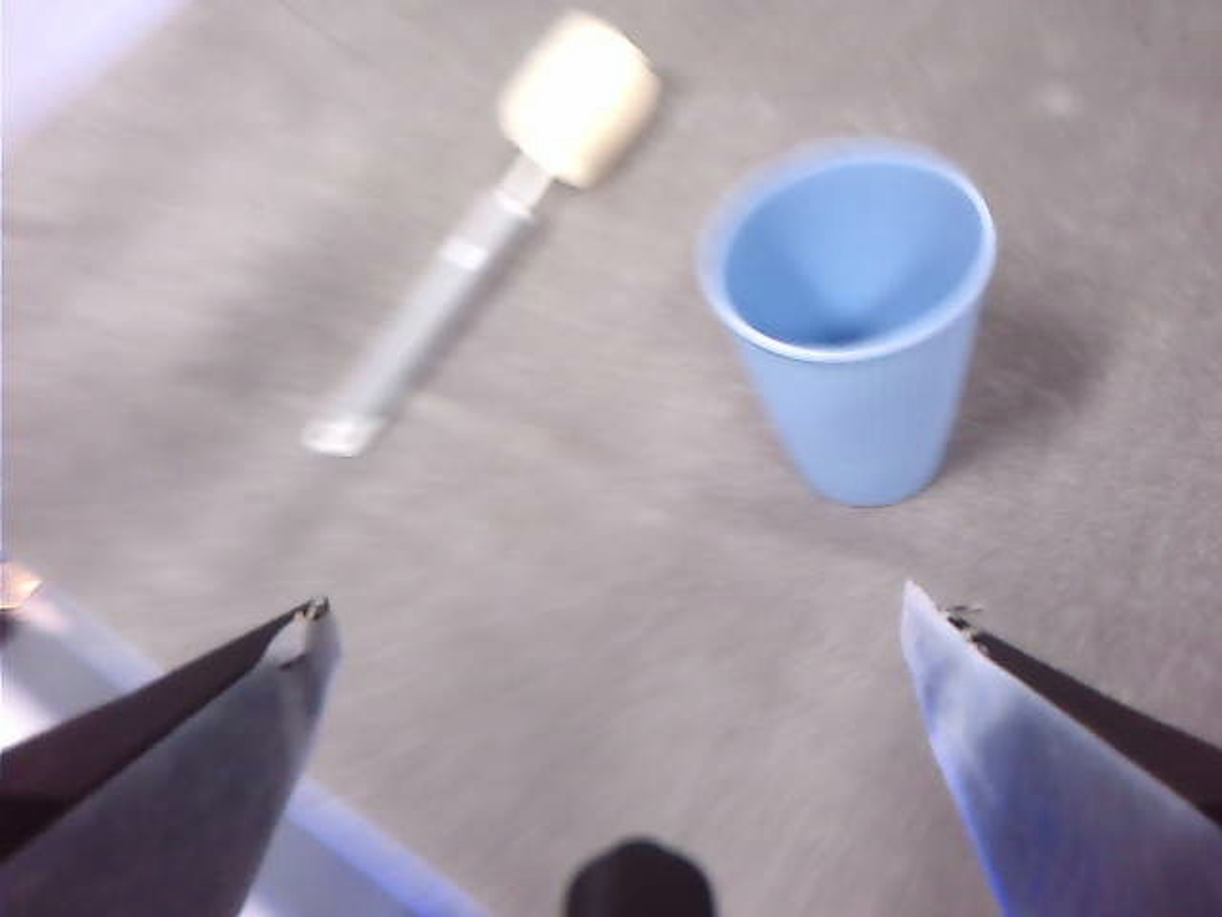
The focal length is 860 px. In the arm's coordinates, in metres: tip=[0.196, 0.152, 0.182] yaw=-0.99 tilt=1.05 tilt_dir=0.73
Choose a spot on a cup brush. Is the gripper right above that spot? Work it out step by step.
Cup brush: at (501, 209)
Going straight down, the gripper lands at: (756, 881)
Error right in the image: about -0.108 m
Error up in the image: about 0.334 m
Image right, in the arm's axes = (cos(yaw), sin(yaw)) = (cos(-0.99), sin(-0.99)) = (0.549, -0.836)
Image up, in the arm's axes = (-sin(yaw), cos(yaw)) = (0.836, 0.549)
Move = error right * image right + error up * image up = -0.108 * (0.549, -0.836) + 0.334 * (0.836, 0.549) = (0.220, 0.274) m
New position = tip + move = (0.196, 0.152) + (0.220, 0.274) = (0.416, 0.426) m
Distance to move = sqrt(0.220^2 + 0.274^2) = 0.351 m
Lined up (within 0.02 m)? 0.351 >= 0.02, so no
